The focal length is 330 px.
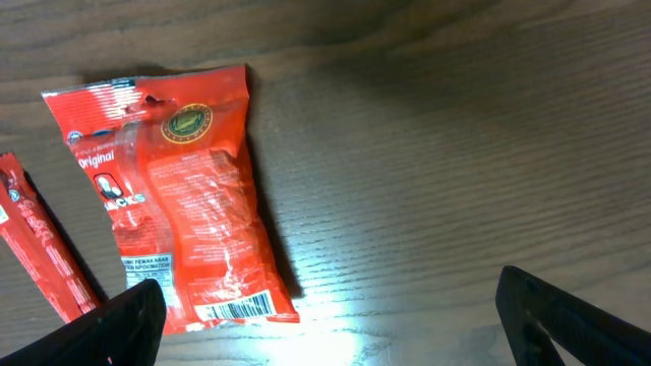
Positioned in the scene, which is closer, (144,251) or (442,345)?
(144,251)

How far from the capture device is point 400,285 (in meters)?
0.215

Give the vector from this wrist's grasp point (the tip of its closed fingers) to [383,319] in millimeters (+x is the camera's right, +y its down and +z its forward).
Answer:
(41, 57, 124)

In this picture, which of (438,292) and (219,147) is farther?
(438,292)

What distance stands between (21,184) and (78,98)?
3.15 inches

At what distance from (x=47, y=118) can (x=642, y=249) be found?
38.7 cm

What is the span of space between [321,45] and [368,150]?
0.070 meters

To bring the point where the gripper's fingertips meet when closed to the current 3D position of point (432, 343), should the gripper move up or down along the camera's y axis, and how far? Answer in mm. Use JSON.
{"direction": "down", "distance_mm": 74}

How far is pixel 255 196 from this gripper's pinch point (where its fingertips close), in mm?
111

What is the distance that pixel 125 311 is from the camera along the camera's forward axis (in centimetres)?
7.8

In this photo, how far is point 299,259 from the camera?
0.216m

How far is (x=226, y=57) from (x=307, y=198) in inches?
3.95

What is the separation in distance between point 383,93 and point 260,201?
0.102 metres

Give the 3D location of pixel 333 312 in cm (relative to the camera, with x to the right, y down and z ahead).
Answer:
(0.7, 8.8, 22.0)

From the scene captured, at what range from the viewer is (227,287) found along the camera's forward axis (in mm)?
187

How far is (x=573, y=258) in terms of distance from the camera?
20.8 centimetres

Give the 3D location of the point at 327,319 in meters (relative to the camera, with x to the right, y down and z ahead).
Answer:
(0.003, 0.093, 0.221)

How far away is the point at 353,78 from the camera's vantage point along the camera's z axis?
0.199 m

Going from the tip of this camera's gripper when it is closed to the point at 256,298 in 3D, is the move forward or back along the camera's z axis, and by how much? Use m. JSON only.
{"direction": "forward", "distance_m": 0.097}

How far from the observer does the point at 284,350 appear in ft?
0.740

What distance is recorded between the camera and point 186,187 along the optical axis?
0.177 m

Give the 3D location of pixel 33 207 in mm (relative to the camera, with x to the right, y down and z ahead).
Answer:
(-188, 17, 212)

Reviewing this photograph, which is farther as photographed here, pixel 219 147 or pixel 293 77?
pixel 293 77

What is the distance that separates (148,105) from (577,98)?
253mm

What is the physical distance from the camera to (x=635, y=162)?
0.198 meters
